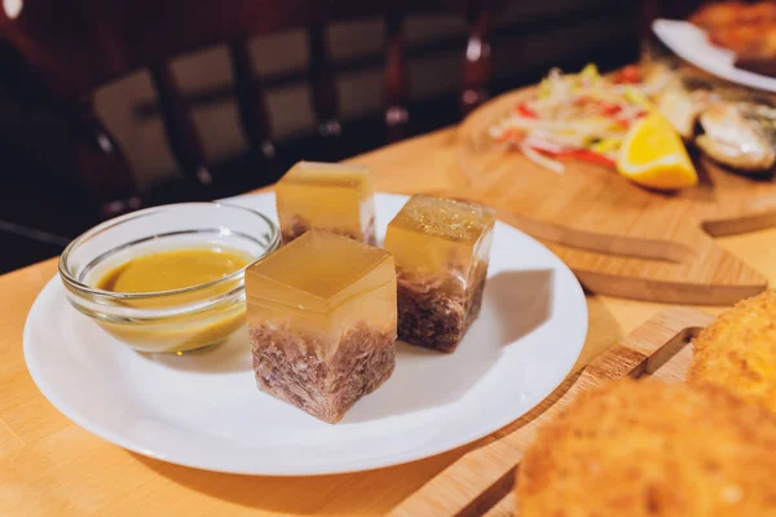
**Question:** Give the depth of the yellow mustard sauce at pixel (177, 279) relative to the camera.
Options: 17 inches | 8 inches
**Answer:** 17 inches

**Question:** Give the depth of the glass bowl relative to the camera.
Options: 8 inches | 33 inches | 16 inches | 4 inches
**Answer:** 16 inches

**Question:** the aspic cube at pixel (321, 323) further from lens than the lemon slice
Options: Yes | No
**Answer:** No

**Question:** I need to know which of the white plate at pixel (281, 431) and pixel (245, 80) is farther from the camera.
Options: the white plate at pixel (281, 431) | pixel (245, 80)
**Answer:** pixel (245, 80)

